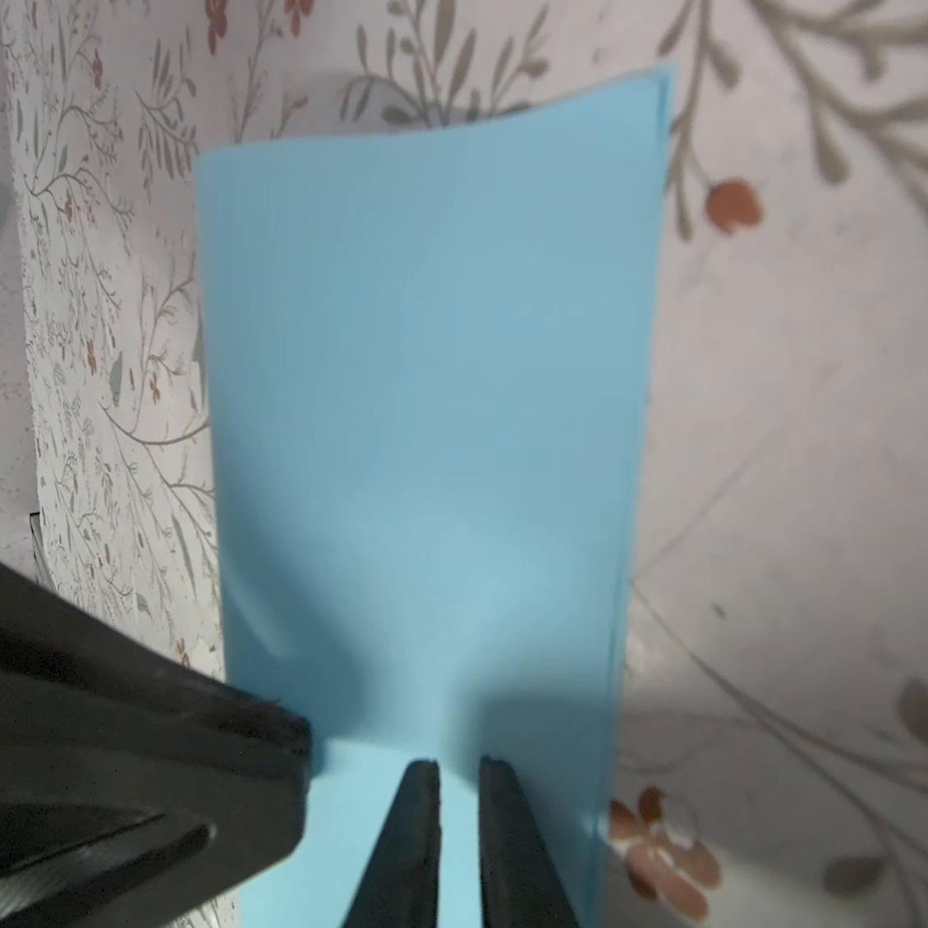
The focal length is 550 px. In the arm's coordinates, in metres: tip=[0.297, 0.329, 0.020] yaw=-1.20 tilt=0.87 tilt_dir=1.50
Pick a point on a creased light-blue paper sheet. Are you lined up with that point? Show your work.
Creased light-blue paper sheet: at (431, 272)
Where the gripper would land, going straight down: (476, 781)
Error right in the image ≈ -0.008 m
Error up in the image ≈ 0.082 m
Image right, in the arm's axes = (cos(yaw), sin(yaw)) = (cos(-1.20), sin(-1.20)) = (0.362, -0.932)
Image up, in the arm's axes = (-sin(yaw), cos(yaw)) = (0.932, 0.362)
Move = error right * image right + error up * image up = -0.008 * (0.362, -0.932) + 0.082 * (0.932, 0.362) = (0.074, 0.037) m
New position = tip + move = (0.297, 0.329) + (0.074, 0.037) = (0.371, 0.366) m
Distance to move = sqrt(0.074^2 + 0.037^2) = 0.083 m
Lined up (within 0.02 m)? 0.083 >= 0.02, so no
